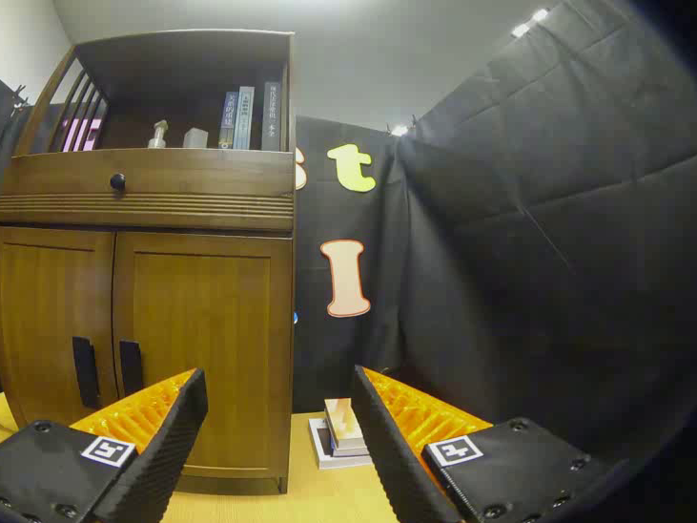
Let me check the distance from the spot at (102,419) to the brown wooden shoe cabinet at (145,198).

Approx. 39.9 cm.

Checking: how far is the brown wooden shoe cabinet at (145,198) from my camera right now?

Approx. 36.4 cm.

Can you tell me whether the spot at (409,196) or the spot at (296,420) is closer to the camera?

The spot at (296,420).

